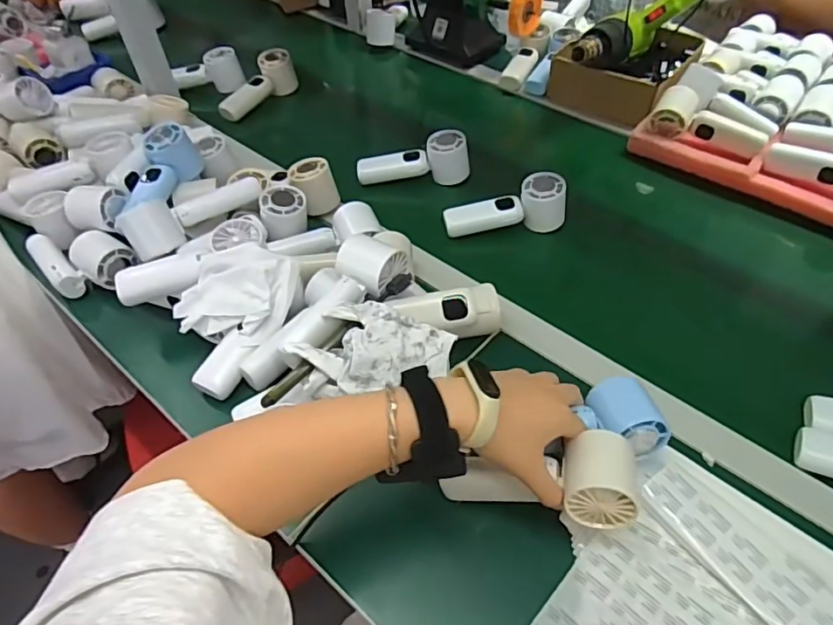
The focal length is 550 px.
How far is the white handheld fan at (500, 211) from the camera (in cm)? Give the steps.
Edges: (443, 212), (566, 206)
Physical size ≈ 15.8 cm
Size in pixels = √((566 − 443)² + (212 − 206)²) = 123 px
Depth = focal length × physical size ÷ size in pixels = 550 × 15.8 ÷ 123 = 70.7 cm
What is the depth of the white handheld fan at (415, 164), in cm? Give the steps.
Edges: (357, 162), (470, 162)
Physical size ≈ 15.8 cm
Size in pixels = 470 − 357 = 113 px
Depth = focal length × physical size ÷ size in pixels = 550 × 15.8 ÷ 113 = 76.9 cm
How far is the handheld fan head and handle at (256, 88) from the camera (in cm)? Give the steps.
Edges: (218, 108), (294, 68)
Physical size ≈ 14.4 cm
Size in pixels = √((294 − 218)² + (108 − 68)²) = 86 px
Depth = focal length × physical size ÷ size in pixels = 550 × 14.4 ÷ 86 = 92.1 cm
